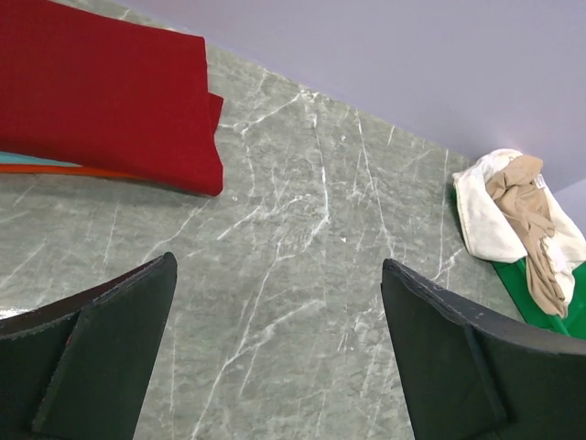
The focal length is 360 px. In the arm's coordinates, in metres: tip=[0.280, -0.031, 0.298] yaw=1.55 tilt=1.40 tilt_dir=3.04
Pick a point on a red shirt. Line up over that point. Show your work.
Red shirt: pixel (101, 92)
Spot straight below the gripper: (163, 353)
Offset right in the picture ≈ -0.123 m
Offset up in the picture ≈ 0.244 m
Picture right, in the arm's axes = (cos(yaw), sin(yaw)) = (cos(1.55), sin(1.55)) = (0.021, 1.000)
Picture up, in the arm's axes = (-sin(yaw), cos(yaw)) = (-1.000, 0.021)
Move = offset right · picture right + offset up · picture up = -0.123 · (0.021, 1.000) + 0.244 · (-1.000, 0.021) = (-0.247, -0.118) m
Goal = tip + move = (0.280, -0.031) + (-0.247, -0.118) = (0.033, -0.149) m
Distance to move = √((-0.247)² + (-0.118)²) = 0.274 m
Lined up before moving (within 0.02 m)? 0.274 ≥ 0.02, so no
